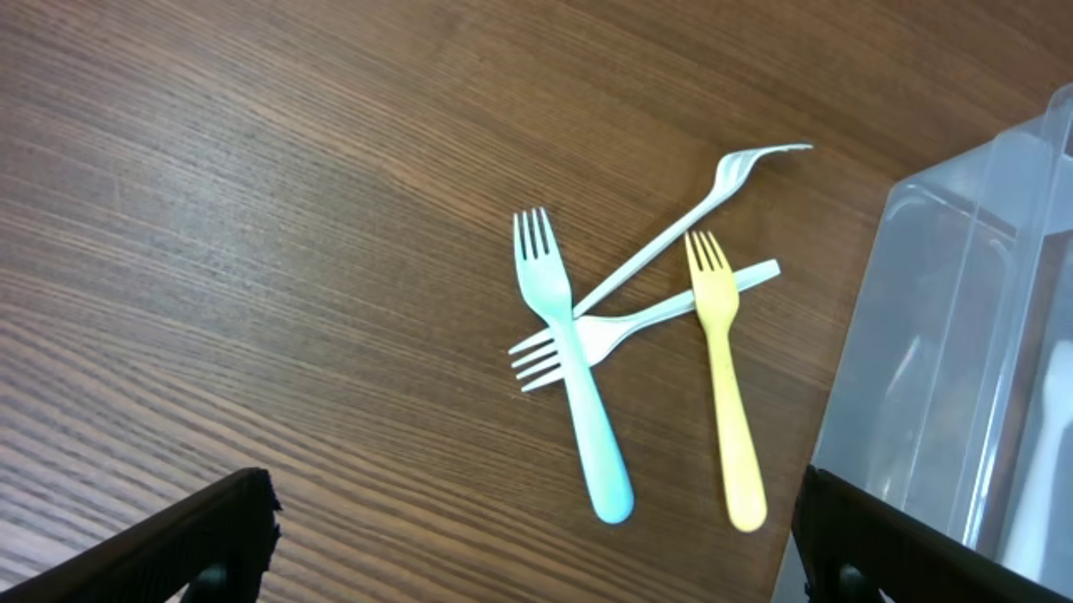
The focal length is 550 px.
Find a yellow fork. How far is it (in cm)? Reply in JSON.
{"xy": [710, 268], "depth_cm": 29.1}
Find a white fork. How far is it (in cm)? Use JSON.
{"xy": [601, 332], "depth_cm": 27.2}
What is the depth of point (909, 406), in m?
0.315
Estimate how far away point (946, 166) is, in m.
0.314
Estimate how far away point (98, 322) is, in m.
0.231
